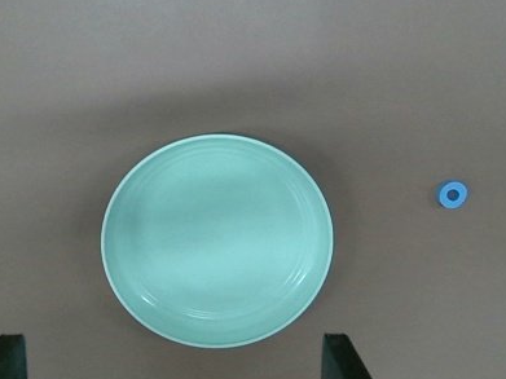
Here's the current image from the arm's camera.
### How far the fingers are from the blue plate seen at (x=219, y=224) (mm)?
281 mm.

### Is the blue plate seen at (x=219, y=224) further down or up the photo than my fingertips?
Up.

